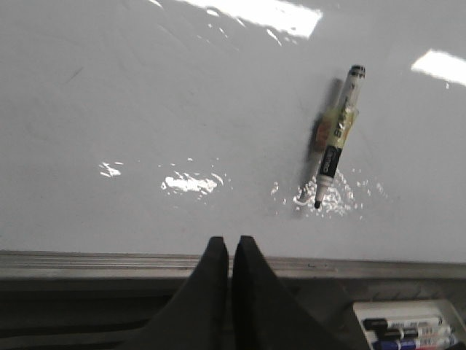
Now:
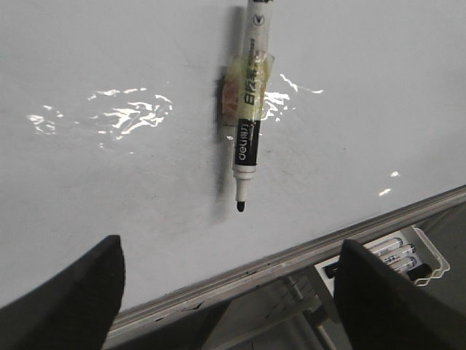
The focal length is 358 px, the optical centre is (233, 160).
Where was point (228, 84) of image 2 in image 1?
[323, 123]
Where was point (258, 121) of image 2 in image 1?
[340, 149]
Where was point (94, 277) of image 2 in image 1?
on the gripper
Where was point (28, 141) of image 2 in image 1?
[204, 126]
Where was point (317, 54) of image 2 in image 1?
[387, 120]
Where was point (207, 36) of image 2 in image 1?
[315, 91]
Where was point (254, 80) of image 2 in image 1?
[343, 122]
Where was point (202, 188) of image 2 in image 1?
[291, 189]
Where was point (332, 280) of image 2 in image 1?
[369, 332]
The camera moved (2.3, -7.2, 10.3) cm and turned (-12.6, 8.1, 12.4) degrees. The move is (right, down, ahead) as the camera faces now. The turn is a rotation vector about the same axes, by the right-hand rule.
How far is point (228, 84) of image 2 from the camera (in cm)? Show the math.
Match in image 1: (323, 123)
Lens distortion: small
Without the rotation = (323, 123) rotated by (12.6, -8.1, -12.4) degrees = (255, 29)
Disparity in y = 29 - 84 = -55 px
Pixels from centre = 29 - 160 = -131 px
Depth = (focal length · move down - pixels from centre · move ahead) / disparity = (358 · (-7.2) - (-131) · 10.3) / (-55) = (-2577.6 - (-1349.3)) / (-55) = -1228.3 / (-55) = 22.3 cm
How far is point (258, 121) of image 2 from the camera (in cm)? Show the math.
Match in image 1: (340, 149)
Lens distortion: small
Without the rotation = (340, 149) rotated by (12.6, -8.1, -12.4) degrees = (276, 53)
Disparity in y = 53 - 121 = -68 px
Pixels from centre = 53 - 160 = -107 px
Depth = (focal length · move down - pixels from centre · move ahead) / disparity = (358 · (-7.2) - (-107) · 10.3) / (-68) = (-2577.6 - (-1102.1)) / (-68) = -1475.5 / (-68) = 21.7 cm
